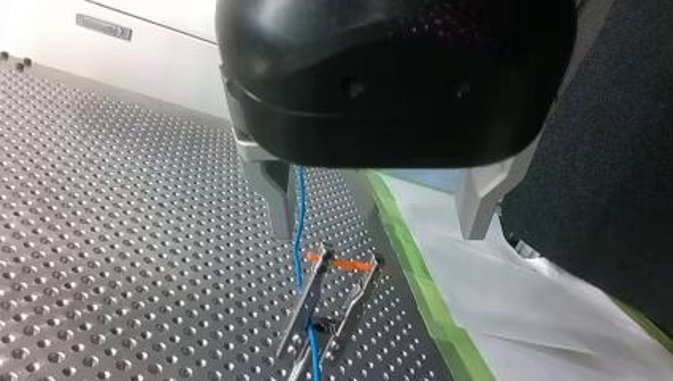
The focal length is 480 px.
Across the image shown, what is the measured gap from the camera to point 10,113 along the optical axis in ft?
1.830

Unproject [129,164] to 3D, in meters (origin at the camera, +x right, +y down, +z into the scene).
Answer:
(-0.245, -0.048, 0.559)

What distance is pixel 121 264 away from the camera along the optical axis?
1.323 feet

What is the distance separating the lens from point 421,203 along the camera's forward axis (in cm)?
82.6

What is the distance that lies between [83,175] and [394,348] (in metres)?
0.359

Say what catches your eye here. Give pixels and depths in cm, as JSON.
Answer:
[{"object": "forked clip", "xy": [357, 296], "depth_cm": 22.1}]

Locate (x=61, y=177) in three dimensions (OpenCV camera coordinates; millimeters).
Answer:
(-280, -29, 483)

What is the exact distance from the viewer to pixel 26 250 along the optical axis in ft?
1.237

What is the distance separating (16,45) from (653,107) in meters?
1.236

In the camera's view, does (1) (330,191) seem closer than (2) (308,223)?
No

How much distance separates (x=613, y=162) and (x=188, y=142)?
0.651 meters

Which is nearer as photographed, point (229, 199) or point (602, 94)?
point (229, 199)

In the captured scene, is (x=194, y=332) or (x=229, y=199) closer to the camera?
(x=194, y=332)

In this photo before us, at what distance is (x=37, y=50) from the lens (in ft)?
3.514

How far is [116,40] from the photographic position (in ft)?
3.638

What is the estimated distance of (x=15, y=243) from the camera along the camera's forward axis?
37.8 cm

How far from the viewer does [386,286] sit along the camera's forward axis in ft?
1.743

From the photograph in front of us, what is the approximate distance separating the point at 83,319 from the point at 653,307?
2.572ft
